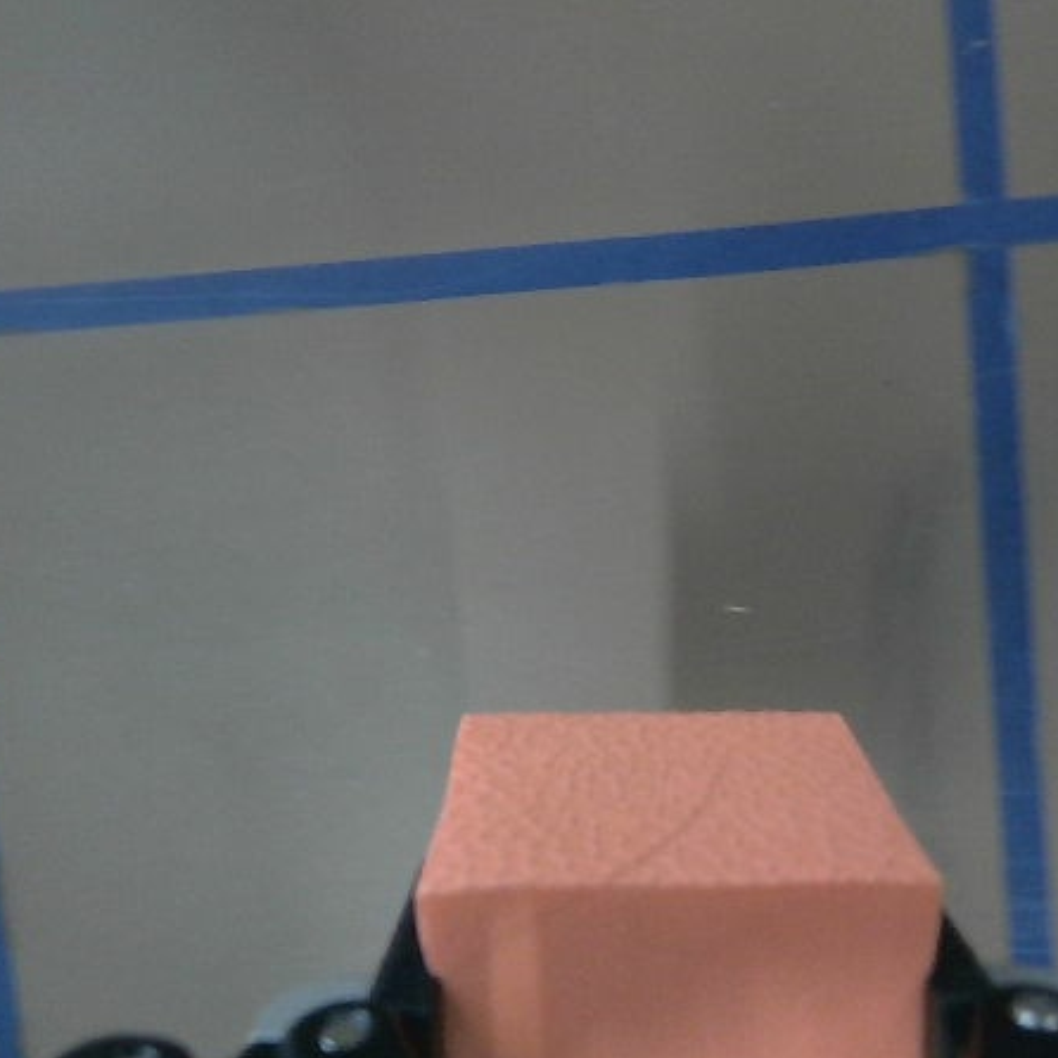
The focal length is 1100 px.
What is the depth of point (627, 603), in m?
0.25
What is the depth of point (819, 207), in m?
0.24
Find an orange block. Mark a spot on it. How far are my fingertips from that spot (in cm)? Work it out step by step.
Where the fingertips would meet: pixel (660, 907), depth ≈ 16.0 cm
Orange block: pixel (660, 895), depth ≈ 11.9 cm
Forward = object depth - fingertip depth = 11.9 - 16.0 = -4.1 cm
Right of the fingertips ≈ -0.3 cm
Down from the fingertips ≈ -1.6 cm
Straight-line distance = sqrt(forward^2 + right^2 + down^2) = sqrt((-4.1)^2 + (-0.3)^2 + (-1.6)^2) = 4.4 cm
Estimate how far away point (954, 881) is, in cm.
25.0
